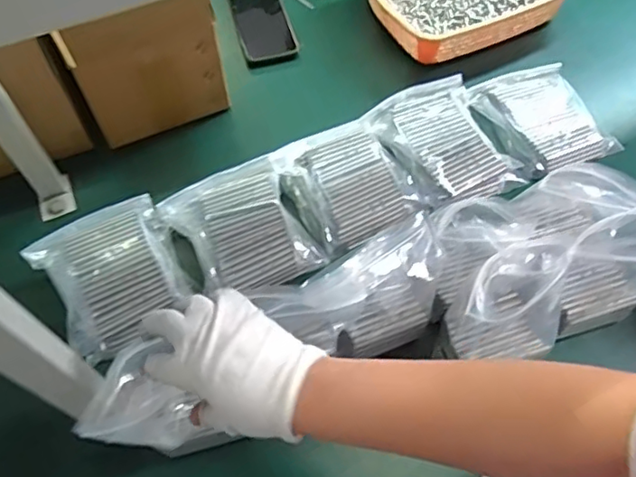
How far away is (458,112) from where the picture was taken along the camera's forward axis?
72.4 cm

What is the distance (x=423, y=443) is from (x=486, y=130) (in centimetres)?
51.2

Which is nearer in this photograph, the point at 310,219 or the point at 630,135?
the point at 310,219

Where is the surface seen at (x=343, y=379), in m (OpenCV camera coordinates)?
(0.017, 0.092, 0.387)

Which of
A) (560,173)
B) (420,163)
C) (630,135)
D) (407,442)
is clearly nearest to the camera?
(407,442)

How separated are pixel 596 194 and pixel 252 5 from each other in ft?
1.996

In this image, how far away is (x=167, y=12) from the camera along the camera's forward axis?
25.70 inches

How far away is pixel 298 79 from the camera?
0.838 m

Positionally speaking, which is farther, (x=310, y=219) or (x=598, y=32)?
(x=598, y=32)

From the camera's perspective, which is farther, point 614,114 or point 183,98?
point 614,114

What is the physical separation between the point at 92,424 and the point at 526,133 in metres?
0.607

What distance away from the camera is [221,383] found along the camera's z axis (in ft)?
1.300

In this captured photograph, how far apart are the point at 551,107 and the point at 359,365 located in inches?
21.00

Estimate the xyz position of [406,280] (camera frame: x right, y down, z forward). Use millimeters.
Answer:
(83, 40, 561)

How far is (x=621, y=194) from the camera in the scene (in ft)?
1.889

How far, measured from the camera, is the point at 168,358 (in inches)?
16.87

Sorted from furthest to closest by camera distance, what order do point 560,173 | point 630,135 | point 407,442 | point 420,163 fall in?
point 630,135 > point 420,163 > point 560,173 > point 407,442

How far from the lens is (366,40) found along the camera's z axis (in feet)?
2.825

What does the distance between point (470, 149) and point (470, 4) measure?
303 millimetres

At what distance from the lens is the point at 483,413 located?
1.159ft

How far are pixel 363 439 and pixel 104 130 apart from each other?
533 millimetres

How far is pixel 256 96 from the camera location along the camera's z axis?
0.820m

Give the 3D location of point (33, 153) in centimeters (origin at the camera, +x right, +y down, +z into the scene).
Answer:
(-32.0, -9.6, 66.7)
